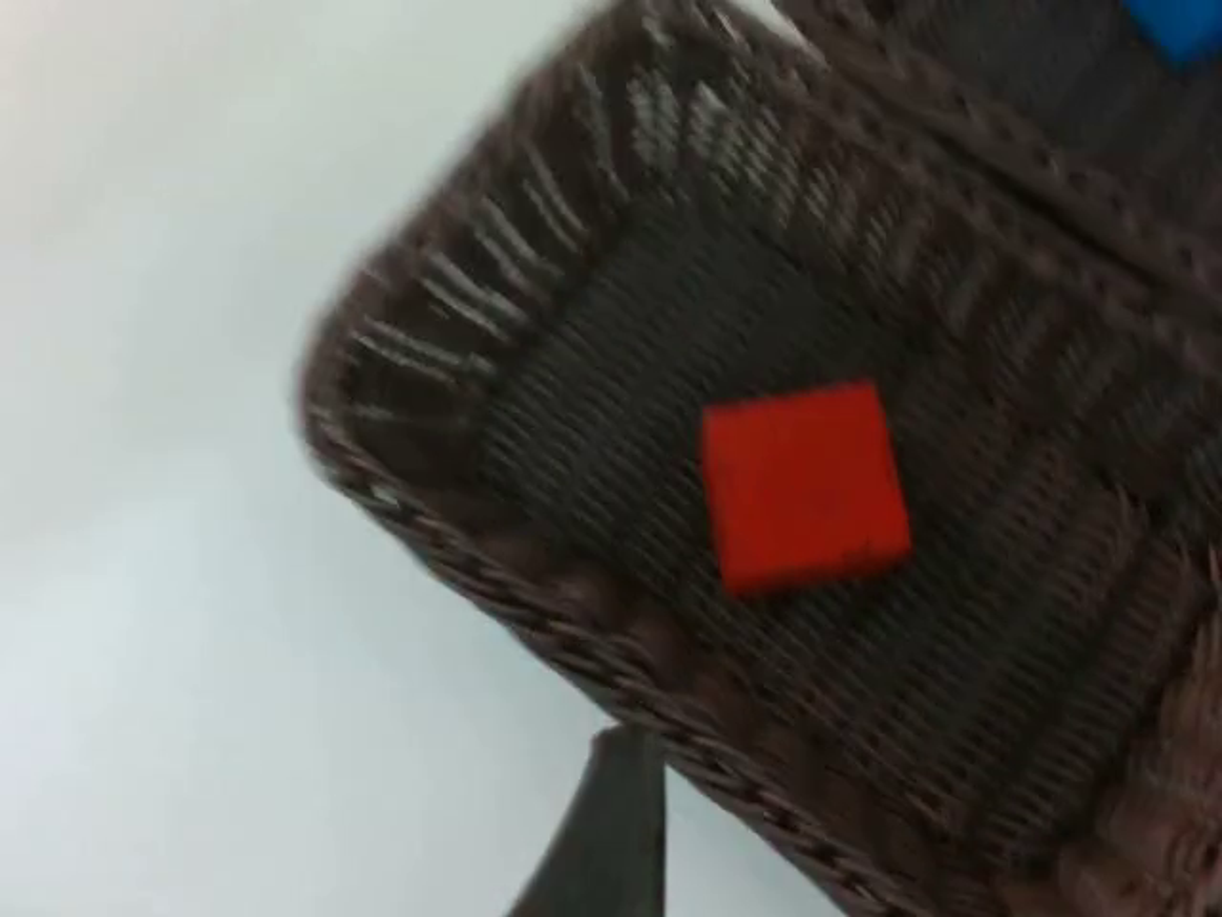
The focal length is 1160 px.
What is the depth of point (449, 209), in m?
0.351
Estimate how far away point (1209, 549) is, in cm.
36.8
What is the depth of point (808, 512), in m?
0.326
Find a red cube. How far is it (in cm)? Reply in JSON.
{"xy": [799, 467], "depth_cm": 32.9}
